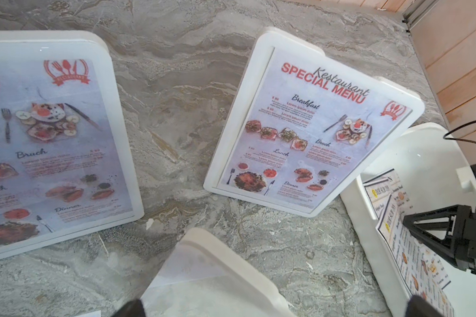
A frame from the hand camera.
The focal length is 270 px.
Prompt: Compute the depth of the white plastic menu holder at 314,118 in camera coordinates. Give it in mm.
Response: 263

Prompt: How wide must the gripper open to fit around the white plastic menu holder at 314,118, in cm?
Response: 16.2

